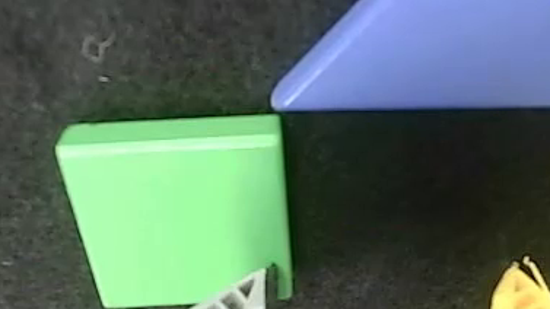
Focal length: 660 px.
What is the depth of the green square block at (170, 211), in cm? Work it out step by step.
Physical size ≈ 3.5 cm
Endpoints: (77, 218), (285, 203)
Apparent size = √((285 − 77)² + (218 − 203)²) = 209 px
Distance = focal length × physical size ÷ apparent size = 660 × 3.5 ÷ 209 = 11.1 cm
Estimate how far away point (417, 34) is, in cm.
9.2
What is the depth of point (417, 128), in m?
0.11
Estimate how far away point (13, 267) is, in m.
0.13
